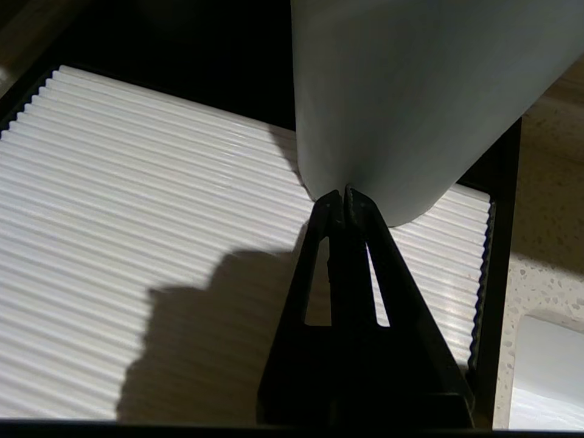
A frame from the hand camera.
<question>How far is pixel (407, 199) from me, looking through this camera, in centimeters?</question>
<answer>Approximately 12.9 cm.</answer>
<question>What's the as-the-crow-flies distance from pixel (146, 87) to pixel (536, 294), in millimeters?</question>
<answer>Approximately 226 mm.</answer>
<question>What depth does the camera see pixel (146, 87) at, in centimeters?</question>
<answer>Approximately 17.5 cm.</answer>
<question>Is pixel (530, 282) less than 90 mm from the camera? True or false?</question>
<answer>False.</answer>
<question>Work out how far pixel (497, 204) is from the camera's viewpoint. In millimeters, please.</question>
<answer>Approximately 156 mm.</answer>
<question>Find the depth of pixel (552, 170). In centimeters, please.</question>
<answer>Approximately 24.0 cm.</answer>
